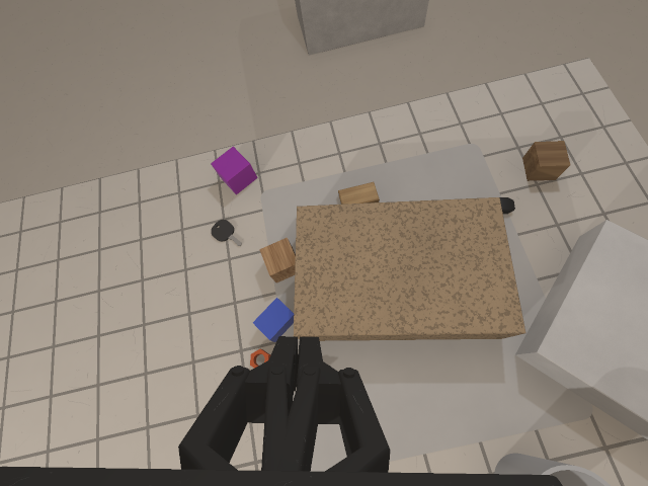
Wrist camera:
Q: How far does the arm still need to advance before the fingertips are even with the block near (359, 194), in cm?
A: 28.1 centimeters.
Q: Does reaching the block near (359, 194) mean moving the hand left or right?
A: Right.
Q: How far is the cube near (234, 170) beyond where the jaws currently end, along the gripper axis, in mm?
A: 291 millimeters.
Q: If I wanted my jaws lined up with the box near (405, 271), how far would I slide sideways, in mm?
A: Right: 90 millimeters.
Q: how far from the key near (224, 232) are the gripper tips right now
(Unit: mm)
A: 300 millimeters.
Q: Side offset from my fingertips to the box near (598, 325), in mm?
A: Right: 259 millimeters.
